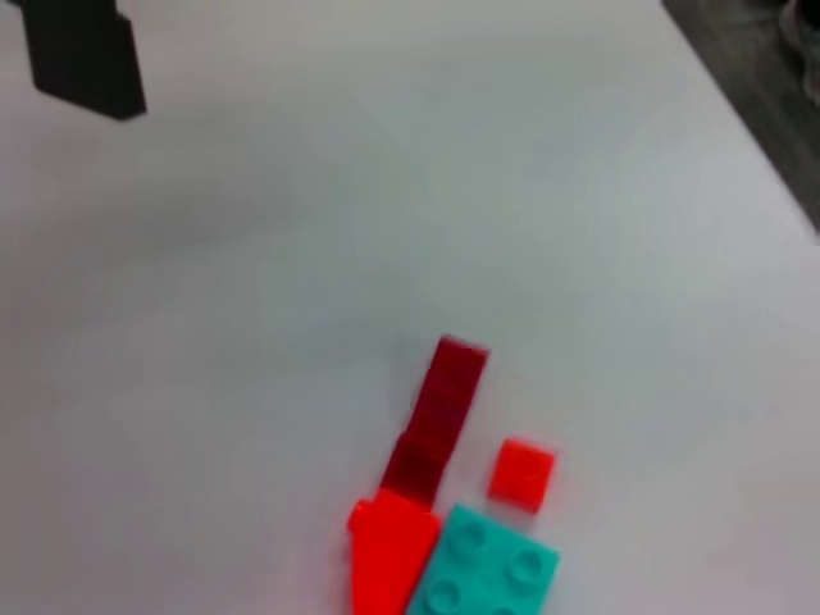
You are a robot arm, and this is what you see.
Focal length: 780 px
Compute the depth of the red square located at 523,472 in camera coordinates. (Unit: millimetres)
About 217 mm

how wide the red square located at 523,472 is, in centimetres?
About 1.6 cm

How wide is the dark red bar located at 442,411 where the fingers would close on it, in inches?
About 0.6 in

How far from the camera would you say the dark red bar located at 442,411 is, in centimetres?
About 22.4 cm

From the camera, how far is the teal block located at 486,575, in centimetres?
About 20.2 cm

